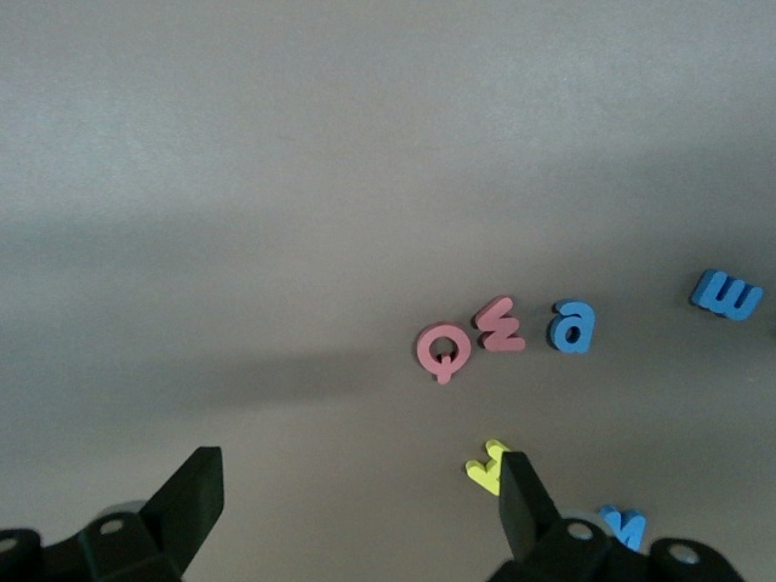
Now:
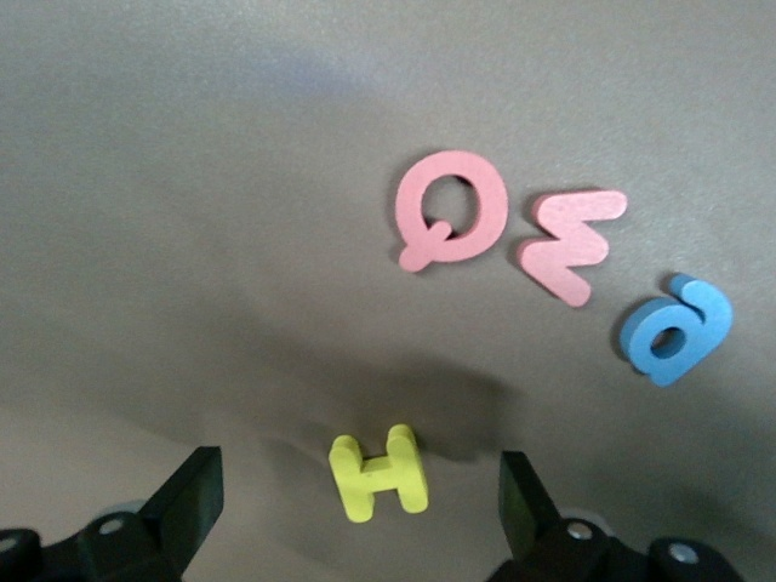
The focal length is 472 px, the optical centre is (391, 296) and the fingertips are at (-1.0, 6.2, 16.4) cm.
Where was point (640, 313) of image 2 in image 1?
[552, 329]
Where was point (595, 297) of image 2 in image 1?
[528, 340]
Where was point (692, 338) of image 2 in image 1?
[581, 326]
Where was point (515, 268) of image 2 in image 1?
[486, 352]
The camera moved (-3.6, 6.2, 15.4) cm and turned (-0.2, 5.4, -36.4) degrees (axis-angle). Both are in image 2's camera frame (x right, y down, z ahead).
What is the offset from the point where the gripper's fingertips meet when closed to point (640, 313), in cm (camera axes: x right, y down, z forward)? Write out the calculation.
Same point in image 1: (552, 329)
Lens distortion: small
Without the rotation = (552, 329) rotated by (0.2, -5.4, 36.4) degrees = (458, 400)
Shift in x = 458 − 640 = -182 px
Pixels from centre = 458 − 391 = 67 px
Depth = (focal length × move right − pixels from centre × move ahead) ÷ shift = (472 × (-3.6) − 67 × 15.4) ÷ (-182) = (-1699.2 − 1031.8) ÷ (-182) = -2731 ÷ (-182) = 15.0 cm
Right of the camera = (x − centre x) × depth ÷ focal length = (640 − 391) × 15.0 ÷ 472 = 7.9 cm
Down from the camera = (y − centre y) × depth ÷ focal length = (313 − 296) × 15.0 ÷ 472 = 0.5 cm
From the fingertips = (right, down, depth) − fingertips = (7.9, 0.5, 15.0) − (-1.0, 6.2, 16.4) = (8.9, -5.7, -1.4) cm
Would closing now pinch that exact spot? no
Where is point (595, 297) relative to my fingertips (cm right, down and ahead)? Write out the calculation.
Same point in image 1: (528, 340)
Lens distortion: small
Without the rotation = (528, 340) rotated by (0.2, -5.4, 36.4) degrees = (433, 395)
Shift in x = 433 − 595 = -162 px
Pixels from centre = 433 − 391 = 42 px
Depth = (focal length × move right − pixels from centre × move ahead) ÷ shift = (472 × (-3.6) − 42 × 15.4) ÷ (-162) = (-1699.2 − 646.8) ÷ (-162) = -2346 ÷ (-162) = 14.5 cm
Right of the camera = (x − centre x) × depth ÷ focal length = (595 − 391) × 14.5 ÷ 472 = 6.3 cm
Down from the camera = (y − centre y) × depth ÷ focal length = (297 − 296) × 14.5 ÷ 472 = 0.0 cm
From the fingertips = (right, down, depth) − fingertips = (6.3, 0.0, 14.5) − (-1.0, 6.2, 16.4) = (7.3, -6.2, -1.9) cm
Would closing now pinch that exact spot? no
